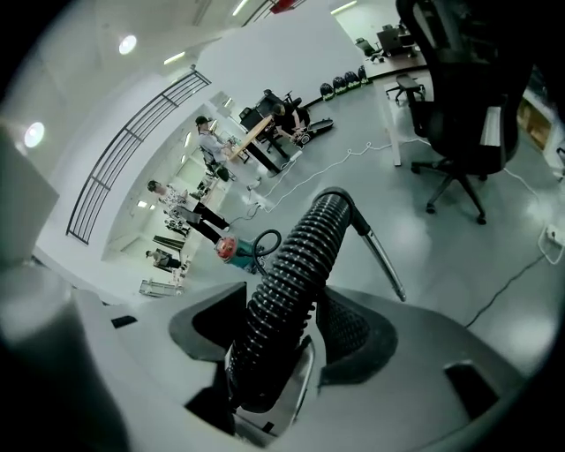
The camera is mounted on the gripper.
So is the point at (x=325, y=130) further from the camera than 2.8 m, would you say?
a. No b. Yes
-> a
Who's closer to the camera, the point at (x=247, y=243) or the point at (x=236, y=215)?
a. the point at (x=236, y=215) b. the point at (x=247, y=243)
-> b
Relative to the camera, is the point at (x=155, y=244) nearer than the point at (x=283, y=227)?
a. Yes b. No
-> b
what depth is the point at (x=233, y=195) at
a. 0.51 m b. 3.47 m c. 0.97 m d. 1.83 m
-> b
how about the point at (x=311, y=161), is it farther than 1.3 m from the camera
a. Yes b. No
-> a
